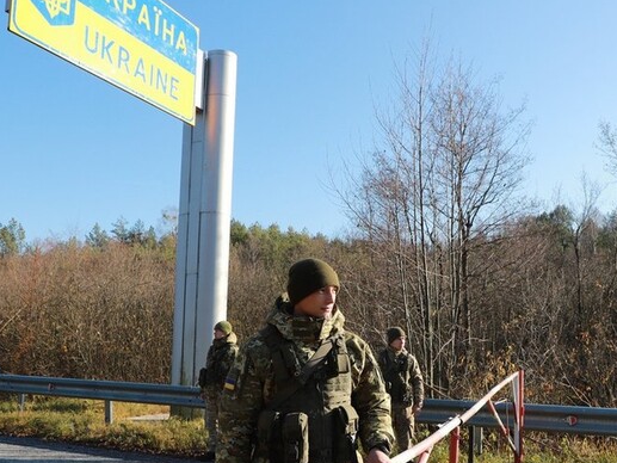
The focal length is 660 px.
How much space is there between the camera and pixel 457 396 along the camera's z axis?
447 inches

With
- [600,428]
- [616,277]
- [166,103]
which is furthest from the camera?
[616,277]

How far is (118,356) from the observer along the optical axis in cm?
1833

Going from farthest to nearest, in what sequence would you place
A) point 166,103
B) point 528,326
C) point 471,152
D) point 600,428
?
point 528,326 → point 471,152 → point 166,103 → point 600,428

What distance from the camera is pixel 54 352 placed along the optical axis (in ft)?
59.6

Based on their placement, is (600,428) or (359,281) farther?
(359,281)

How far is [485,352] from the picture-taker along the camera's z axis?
1309 cm

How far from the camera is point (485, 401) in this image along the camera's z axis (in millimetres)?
4482

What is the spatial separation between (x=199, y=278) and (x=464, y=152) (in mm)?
5199

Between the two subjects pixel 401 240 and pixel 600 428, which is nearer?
pixel 600 428

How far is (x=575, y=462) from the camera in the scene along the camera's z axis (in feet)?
22.0

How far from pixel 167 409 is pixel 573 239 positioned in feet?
98.5

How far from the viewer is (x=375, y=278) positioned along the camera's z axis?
13.0 meters

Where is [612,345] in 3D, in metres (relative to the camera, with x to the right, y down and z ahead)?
(5.97, 2.24, 12.75)

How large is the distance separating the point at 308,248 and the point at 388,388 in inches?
923

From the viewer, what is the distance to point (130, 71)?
9109 mm

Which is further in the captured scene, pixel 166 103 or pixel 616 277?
pixel 616 277

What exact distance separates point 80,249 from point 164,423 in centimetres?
1586

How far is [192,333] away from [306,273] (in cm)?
744

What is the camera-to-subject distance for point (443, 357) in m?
12.0

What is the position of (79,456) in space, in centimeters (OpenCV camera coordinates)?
(-275, 270, 791)

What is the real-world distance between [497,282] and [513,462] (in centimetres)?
701

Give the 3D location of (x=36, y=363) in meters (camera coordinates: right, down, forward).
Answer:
(-7.48, 3.63, 18.20)
